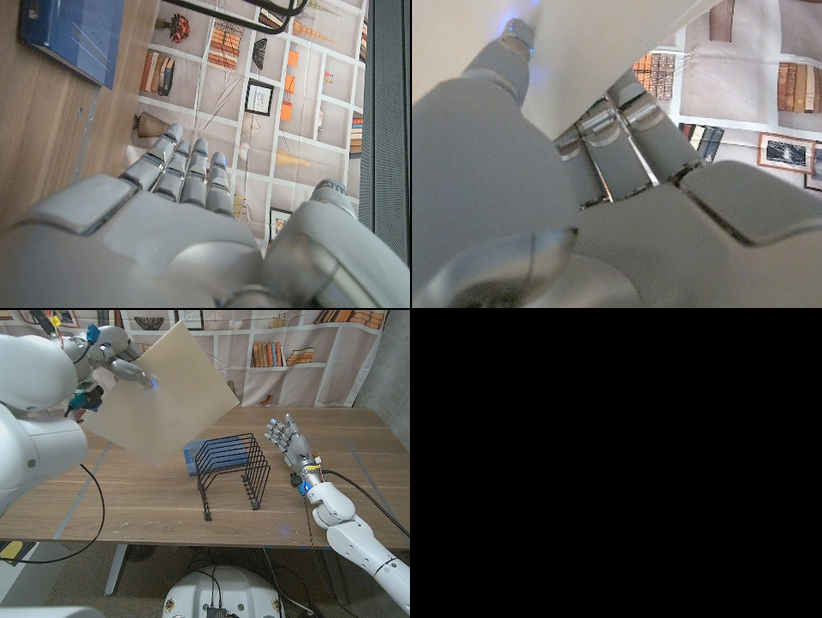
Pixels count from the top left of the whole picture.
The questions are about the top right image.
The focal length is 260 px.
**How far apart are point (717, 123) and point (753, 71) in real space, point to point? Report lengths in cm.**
That's roughly 13.8 cm.

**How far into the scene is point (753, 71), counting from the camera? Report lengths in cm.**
70.5 cm, roughly.

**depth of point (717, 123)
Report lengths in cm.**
Maybe 69.9 cm.

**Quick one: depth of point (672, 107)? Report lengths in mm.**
Depth: 694 mm.

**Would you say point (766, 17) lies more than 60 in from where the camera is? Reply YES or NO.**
NO

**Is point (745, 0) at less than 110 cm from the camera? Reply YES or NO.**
YES

